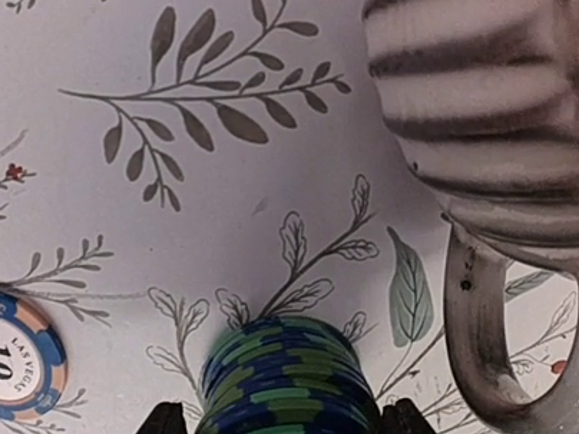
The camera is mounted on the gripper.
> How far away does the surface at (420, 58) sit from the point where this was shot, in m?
Looks like 0.068 metres.
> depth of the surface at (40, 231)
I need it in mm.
Approximately 109 millimetres.
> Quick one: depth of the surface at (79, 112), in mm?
Looks like 105 millimetres.
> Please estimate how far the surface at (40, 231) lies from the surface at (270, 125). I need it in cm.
That's roughly 6.2 centimetres.
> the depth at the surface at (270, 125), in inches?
4.5 inches or so.
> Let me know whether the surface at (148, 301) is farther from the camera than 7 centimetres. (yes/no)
Yes.
